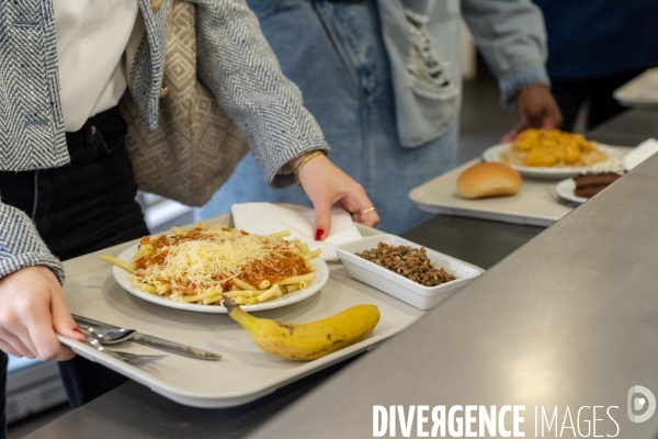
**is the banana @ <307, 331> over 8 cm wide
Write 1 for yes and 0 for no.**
0

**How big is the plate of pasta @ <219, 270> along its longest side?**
26.4 cm

